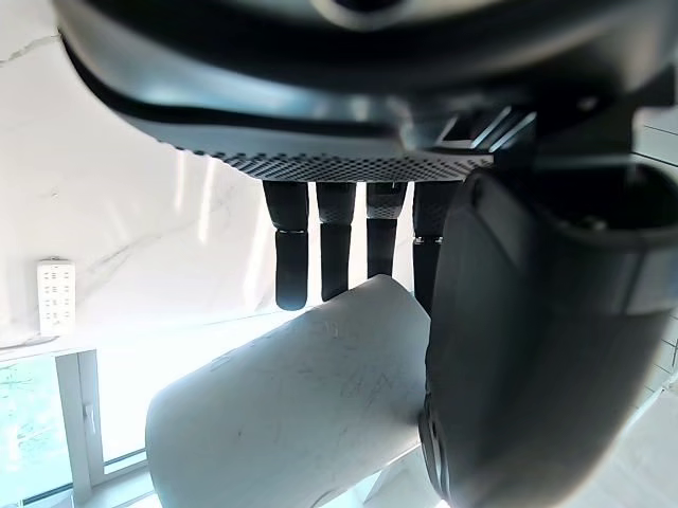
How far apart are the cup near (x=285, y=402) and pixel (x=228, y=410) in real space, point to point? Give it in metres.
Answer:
0.019
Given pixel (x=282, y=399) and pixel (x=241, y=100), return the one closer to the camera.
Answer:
pixel (x=241, y=100)
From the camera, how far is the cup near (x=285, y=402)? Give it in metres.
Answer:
0.111
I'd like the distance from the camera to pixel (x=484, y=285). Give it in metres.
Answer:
0.051
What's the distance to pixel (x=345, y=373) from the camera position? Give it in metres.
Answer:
0.118
